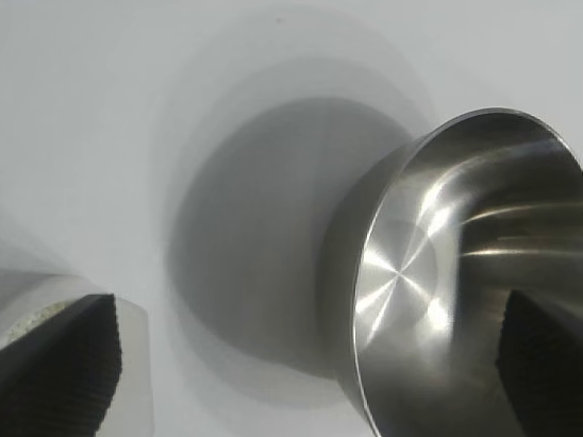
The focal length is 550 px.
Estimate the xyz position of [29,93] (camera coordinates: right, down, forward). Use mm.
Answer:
(-130, -63, 280)

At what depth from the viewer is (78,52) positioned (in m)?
0.291

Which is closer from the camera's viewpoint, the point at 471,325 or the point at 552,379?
the point at 552,379

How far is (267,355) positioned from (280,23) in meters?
0.211

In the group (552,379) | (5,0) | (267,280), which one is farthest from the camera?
(267,280)

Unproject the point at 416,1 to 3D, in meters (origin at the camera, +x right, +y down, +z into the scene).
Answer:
(0.093, -0.162, 0.403)

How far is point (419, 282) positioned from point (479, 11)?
8.89 inches

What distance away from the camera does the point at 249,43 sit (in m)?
0.339

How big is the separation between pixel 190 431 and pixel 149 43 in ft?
0.733

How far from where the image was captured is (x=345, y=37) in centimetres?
37.3

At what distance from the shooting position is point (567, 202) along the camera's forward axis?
1.059 ft

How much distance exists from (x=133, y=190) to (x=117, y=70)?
0.215 feet

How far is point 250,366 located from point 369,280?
93 millimetres

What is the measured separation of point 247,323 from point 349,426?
0.111m

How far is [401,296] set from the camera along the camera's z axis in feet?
1.220

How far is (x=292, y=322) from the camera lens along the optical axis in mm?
358

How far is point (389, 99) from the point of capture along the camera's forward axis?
0.390 metres

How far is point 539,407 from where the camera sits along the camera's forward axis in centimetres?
10.6

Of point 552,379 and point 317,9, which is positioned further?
point 317,9

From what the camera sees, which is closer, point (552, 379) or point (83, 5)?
point (552, 379)

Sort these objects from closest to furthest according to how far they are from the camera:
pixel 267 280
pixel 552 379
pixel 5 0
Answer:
pixel 552 379 → pixel 5 0 → pixel 267 280

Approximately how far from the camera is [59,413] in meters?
0.100

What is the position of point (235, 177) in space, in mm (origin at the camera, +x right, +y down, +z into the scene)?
(-34, -25, 336)
